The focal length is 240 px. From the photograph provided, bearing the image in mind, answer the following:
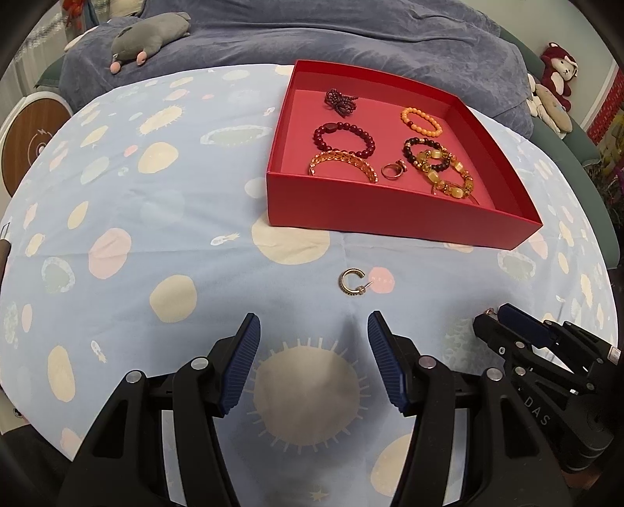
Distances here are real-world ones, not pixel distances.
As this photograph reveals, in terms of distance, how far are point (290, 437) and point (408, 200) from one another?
156 mm

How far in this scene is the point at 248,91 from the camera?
27.0cm

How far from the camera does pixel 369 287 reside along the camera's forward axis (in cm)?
15.5

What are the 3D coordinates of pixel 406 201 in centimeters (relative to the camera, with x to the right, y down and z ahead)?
(5.8, -3.2, 13.7)

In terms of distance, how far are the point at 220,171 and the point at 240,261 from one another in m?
0.091

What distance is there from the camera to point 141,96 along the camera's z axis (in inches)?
10.56

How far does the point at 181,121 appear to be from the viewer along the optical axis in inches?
8.87

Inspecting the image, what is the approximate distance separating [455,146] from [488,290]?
0.205 metres

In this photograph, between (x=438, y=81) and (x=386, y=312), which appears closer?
(x=386, y=312)

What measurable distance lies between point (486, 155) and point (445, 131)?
0.084m

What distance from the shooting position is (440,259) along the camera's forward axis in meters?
0.171

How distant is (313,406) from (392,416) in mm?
50

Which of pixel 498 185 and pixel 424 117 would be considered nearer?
pixel 498 185

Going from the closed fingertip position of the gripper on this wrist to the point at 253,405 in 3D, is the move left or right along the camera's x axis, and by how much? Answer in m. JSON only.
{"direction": "left", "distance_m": 0.033}

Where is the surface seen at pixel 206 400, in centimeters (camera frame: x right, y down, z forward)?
(-3.4, 4.7, 6.1)

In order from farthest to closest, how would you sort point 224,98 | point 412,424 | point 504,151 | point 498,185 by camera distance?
point 504,151 → point 224,98 → point 498,185 → point 412,424

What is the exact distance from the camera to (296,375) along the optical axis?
0.124 meters

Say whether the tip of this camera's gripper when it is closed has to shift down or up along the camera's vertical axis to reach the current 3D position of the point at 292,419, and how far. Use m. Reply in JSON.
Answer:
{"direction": "down", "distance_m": 0.058}

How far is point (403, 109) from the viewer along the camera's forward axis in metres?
0.287

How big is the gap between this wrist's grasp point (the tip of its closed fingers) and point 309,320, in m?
0.011

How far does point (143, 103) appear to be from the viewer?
0.832 feet

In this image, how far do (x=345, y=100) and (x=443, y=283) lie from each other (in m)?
0.237

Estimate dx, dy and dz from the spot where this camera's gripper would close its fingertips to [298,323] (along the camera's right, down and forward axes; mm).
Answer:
(-8, 7, 8)

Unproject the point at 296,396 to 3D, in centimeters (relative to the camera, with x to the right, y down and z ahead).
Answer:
(-0.9, 8.0, 11.8)

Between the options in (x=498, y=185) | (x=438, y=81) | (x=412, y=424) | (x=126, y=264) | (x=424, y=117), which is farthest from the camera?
(x=438, y=81)

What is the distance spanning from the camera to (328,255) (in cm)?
16.2

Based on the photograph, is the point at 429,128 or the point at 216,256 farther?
the point at 429,128
